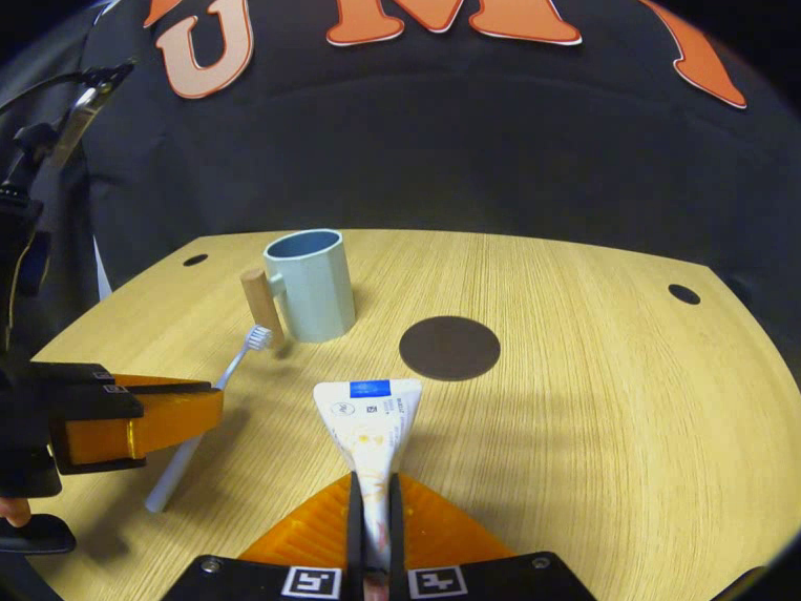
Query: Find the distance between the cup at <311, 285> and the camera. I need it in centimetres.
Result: Around 31.5 centimetres.
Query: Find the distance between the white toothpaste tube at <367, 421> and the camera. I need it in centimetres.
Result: Around 14.9 centimetres.
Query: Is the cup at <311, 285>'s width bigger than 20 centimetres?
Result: No.
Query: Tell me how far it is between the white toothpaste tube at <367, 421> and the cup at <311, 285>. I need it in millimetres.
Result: Estimated: 202 millimetres.
